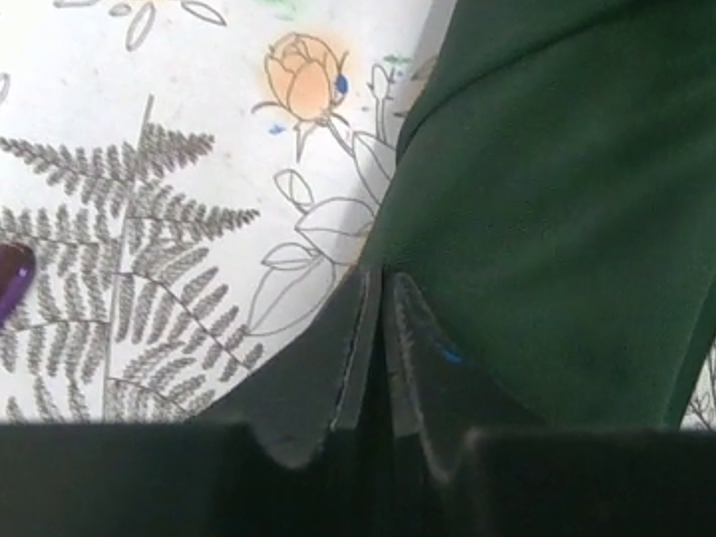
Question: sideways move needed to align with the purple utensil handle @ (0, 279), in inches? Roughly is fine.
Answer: Roughly 3 inches left.

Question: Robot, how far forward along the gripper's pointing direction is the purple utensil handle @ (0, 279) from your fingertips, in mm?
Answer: 12 millimetres in the pointing direction.

